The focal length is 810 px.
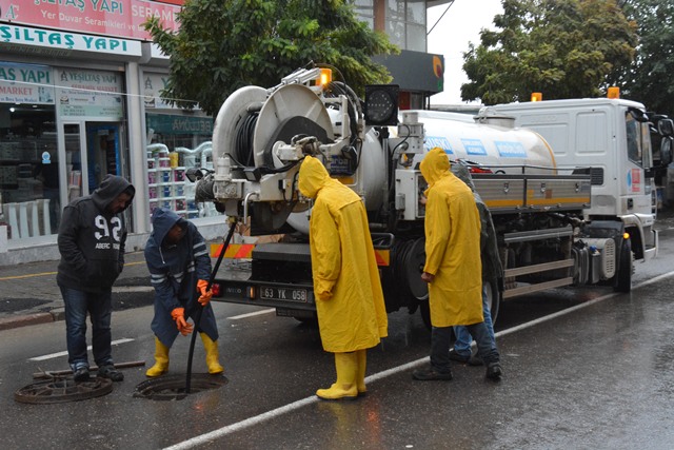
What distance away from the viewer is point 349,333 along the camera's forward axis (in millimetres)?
6090

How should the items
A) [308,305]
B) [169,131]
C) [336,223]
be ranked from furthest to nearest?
1. [169,131]
2. [308,305]
3. [336,223]

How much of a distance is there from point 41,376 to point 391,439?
10.7 ft

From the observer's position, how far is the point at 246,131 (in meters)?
7.32

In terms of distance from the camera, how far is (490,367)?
22.3ft

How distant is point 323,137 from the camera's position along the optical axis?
301 inches

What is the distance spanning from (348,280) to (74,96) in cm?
1077

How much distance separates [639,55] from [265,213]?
23336mm

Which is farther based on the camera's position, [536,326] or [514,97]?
[514,97]

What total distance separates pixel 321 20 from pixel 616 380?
6988mm

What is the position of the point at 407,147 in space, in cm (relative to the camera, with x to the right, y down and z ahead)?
(70, -78, 811)

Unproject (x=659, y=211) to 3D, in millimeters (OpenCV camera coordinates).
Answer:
(11793, -500, 29766)

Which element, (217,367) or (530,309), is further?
(530,309)

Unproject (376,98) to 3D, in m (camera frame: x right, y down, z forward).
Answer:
(0.38, -1.22, 7.88)

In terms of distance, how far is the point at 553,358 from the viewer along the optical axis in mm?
7578

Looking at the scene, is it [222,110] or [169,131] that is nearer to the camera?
[222,110]

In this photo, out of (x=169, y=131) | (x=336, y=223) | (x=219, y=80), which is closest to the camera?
(x=336, y=223)

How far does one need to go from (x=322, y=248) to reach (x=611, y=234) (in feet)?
22.2

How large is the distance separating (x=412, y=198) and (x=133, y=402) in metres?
3.26

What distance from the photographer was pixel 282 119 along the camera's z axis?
291 inches

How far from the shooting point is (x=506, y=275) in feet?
29.6

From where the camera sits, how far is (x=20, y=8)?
1369 centimetres

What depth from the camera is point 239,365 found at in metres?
7.39
